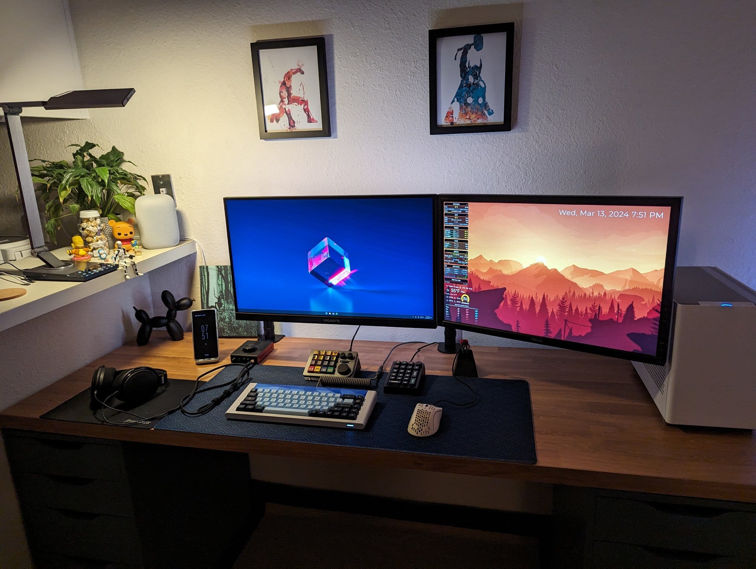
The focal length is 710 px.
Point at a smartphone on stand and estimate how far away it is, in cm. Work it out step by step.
Position in the image: (205, 335)
Edges: (203, 310), (206, 362)
Apparent size = √((206 − 203)² + (362 − 310)²) = 52 px
Real size ≈ 14.8 cm
Depth = focal length × real size / apparent size = 710 × 14.8 / 52 = 202.1 cm
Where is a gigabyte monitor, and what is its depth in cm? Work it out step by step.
Position in the image: (561, 269)
Edges: (439, 256), (670, 283)
Apparent size = √((670 − 439)² + (283 − 256)²) = 233 px
Real size ≈ 54.8 cm
Depth = focal length × real size / apparent size = 710 × 54.8 / 233 = 167.0 cm
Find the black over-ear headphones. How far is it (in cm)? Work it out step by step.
Position in the image: (126, 384)
Edges: (90, 388), (166, 380)
Apparent size = √((166 − 90)² + (388 − 380)²) = 76 px
Real size ≈ 19.3 cm
Depth = focal length × real size / apparent size = 710 × 19.3 / 76 = 180.3 cm
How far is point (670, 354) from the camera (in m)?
1.559
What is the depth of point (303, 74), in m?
1.986
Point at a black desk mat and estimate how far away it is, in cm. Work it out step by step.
Position in the image: (391, 419)
Edges: (164, 419), (530, 422)
Apparent size = √((530 − 164)² + (422 − 419)²) = 366 px
Real size ≈ 84.7 cm
Depth = focal length × real size / apparent size = 710 × 84.7 / 366 = 164.3 cm
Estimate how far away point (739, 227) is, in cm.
185.5
